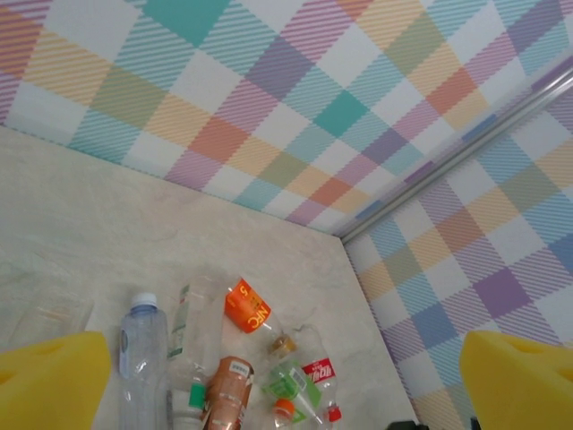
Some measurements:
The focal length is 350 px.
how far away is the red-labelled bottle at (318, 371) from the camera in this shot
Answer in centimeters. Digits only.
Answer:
59
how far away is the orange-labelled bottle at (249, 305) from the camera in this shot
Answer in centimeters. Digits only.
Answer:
56
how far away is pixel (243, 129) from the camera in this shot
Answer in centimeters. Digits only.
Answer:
66
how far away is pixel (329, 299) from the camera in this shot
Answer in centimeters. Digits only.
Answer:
84
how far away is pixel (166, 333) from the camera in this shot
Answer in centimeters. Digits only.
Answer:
46
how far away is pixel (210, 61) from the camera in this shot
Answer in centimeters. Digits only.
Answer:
54
